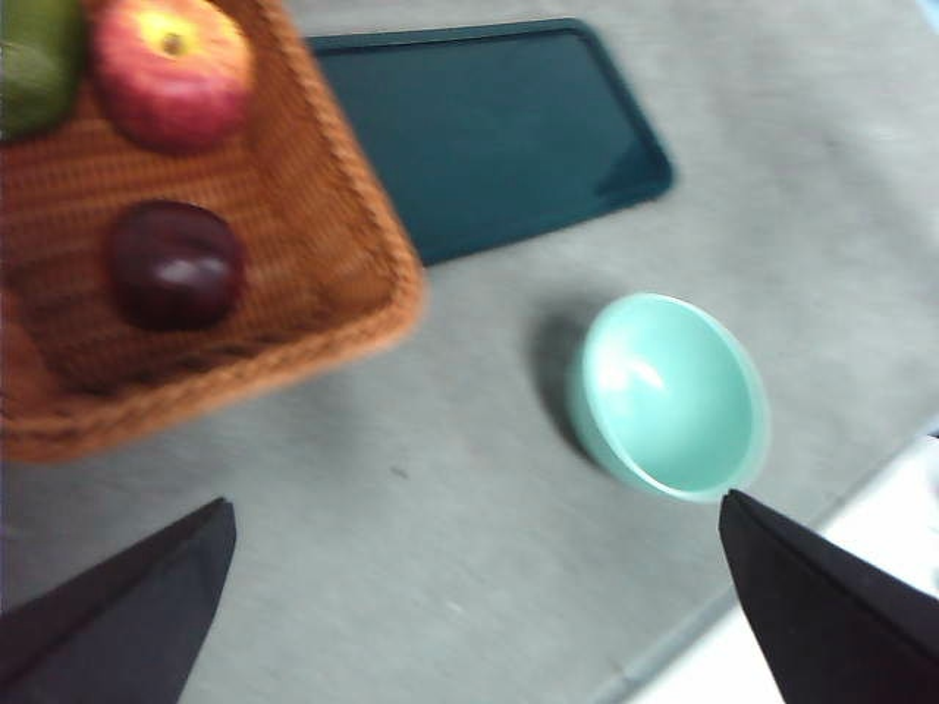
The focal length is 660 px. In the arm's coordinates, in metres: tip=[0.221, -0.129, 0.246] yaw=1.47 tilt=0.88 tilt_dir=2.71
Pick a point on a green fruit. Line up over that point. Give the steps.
Green fruit: at (40, 30)
Spot straight below the gripper: (308, 620)
Offset right in the image ~ -0.153 m
Offset up in the image ~ 0.232 m
Image right, in the arm's axes = (cos(yaw), sin(yaw)) = (cos(1.47), sin(1.47)) = (0.101, 0.995)
Image up, in the arm's axes = (-sin(yaw), cos(yaw)) = (-0.995, 0.101)
Move = offset right * image right + offset up * image up = -0.153 * (0.101, 0.995) + 0.232 * (-0.995, 0.101) = (-0.246, -0.129) m
New position = tip + move = (0.221, -0.129) + (-0.246, -0.129) = (-0.025, -0.258) m
Length of the move = sqrt((-0.246)**2 + (-0.129)**2) = 0.278 m
Lined up to begin with (within 0.02 m)? 0.278 >= 0.02, so no
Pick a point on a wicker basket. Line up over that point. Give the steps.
Wicker basket: at (93, 382)
Spot straight below the gripper: (308, 620)
Offset right in the image ~ -0.108 m
Offset up in the image ~ 0.097 m
Image right, in the arm's axes = (cos(yaw), sin(yaw)) = (cos(1.47), sin(1.47)) = (0.101, 0.995)
Image up, in the arm's axes = (-sin(yaw), cos(yaw)) = (-0.995, 0.101)
Move = offset right * image right + offset up * image up = -0.108 * (0.101, 0.995) + 0.097 * (-0.995, 0.101) = (-0.107, -0.098) m
New position = tip + move = (0.221, -0.129) + (-0.107, -0.098) = (0.114, -0.227) m
Length of the move = sqrt((-0.107)**2 + (-0.098)**2) = 0.145 m
Lined up to begin with (within 0.02 m)? 0.145 >= 0.02, so no
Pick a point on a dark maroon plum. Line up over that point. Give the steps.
Dark maroon plum: at (173, 257)
Spot straight below the gripper: (308, 620)
Offset right in the image ~ -0.080 m
Offset up in the image ~ 0.133 m
Image right, in the arm's axes = (cos(yaw), sin(yaw)) = (cos(1.47), sin(1.47)) = (0.101, 0.995)
Image up, in the arm's axes = (-sin(yaw), cos(yaw)) = (-0.995, 0.101)
Move = offset right * image right + offset up * image up = -0.080 * (0.101, 0.995) + 0.133 * (-0.995, 0.101) = (-0.140, -0.066) m
New position = tip + move = (0.221, -0.129) + (-0.140, -0.066) = (0.081, -0.195) m
Length of the move = sqrt((-0.140)**2 + (-0.066)**2) = 0.155 m
Lined up to begin with (within 0.02 m)? 0.155 >= 0.02, so no
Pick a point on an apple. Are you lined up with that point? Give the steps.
Apple: at (170, 59)
Spot straight below the gripper: (308, 620)
Offset right in the image ~ -0.098 m
Offset up in the image ~ 0.226 m
Image right, in the arm's axes = (cos(yaw), sin(yaw)) = (cos(1.47), sin(1.47)) = (0.101, 0.995)
Image up, in the arm's axes = (-sin(yaw), cos(yaw)) = (-0.995, 0.101)
Move = offset right * image right + offset up * image up = -0.098 * (0.101, 0.995) + 0.226 * (-0.995, 0.101) = (-0.235, -0.075) m
New position = tip + move = (0.221, -0.129) + (-0.235, -0.075) = (-0.014, -0.204) m
Length of the move = sqrt((-0.235)**2 + (-0.075)**2) = 0.247 m
Lined up (within 0.02 m)? 0.247 >= 0.02, so no
